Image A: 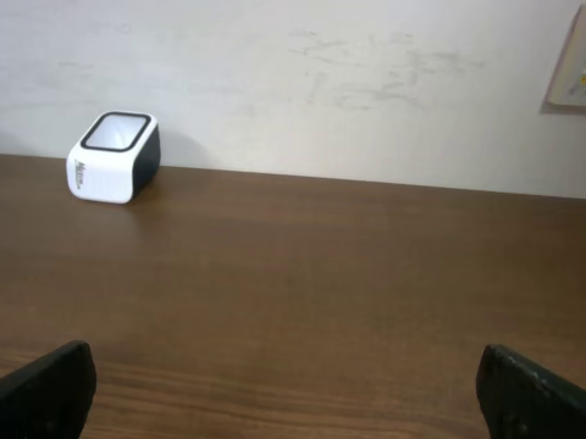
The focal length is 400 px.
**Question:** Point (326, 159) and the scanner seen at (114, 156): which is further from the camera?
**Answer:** point (326, 159)

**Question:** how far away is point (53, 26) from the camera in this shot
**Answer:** It's roughly 54.3 centimeters from the lens.

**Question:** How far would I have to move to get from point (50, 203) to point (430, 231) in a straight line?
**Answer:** About 49.3 centimeters, straight-line.

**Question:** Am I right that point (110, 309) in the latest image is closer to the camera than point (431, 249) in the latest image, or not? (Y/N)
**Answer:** Y.

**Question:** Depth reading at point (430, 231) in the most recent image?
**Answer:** The camera is 50.8 centimeters from point (430, 231) in the most recent image.

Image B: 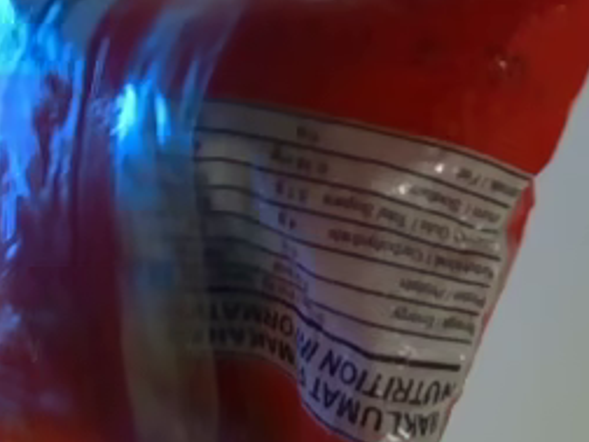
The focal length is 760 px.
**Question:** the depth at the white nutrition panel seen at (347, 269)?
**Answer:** Roughly 7.5 centimeters from the viewpoint.

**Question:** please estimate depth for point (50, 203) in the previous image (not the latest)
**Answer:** Roughly 50.8 centimeters.

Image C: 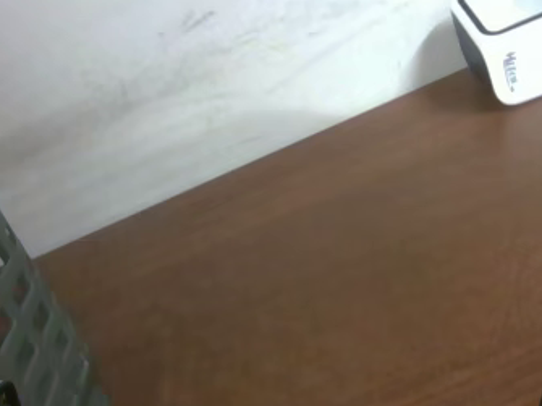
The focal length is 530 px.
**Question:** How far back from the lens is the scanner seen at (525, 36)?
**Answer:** Its depth is about 45.9 centimeters.

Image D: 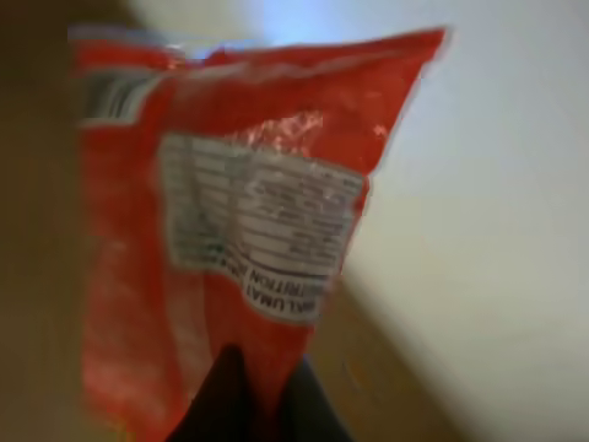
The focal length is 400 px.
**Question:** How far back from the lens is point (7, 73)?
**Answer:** 38.2 centimeters or so.

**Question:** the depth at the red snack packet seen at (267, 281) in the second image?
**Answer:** Approximately 8.2 centimeters.

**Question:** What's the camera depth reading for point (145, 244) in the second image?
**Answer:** Maybe 9.3 centimeters.

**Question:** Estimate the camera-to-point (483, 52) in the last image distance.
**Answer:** Looks like 33.9 centimeters.

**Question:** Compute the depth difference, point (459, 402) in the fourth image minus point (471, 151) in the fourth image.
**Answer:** It's 24.2 centimeters deeper.

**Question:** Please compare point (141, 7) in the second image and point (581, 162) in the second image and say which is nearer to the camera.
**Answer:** The nearer one is point (141, 7) in the second image.

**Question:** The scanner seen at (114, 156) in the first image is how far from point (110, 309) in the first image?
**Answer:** Just about 22.5 centimeters.

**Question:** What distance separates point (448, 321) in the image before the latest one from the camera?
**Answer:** Depth: 31.5 centimeters.

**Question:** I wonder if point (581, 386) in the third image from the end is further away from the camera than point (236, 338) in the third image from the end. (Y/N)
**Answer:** Y.

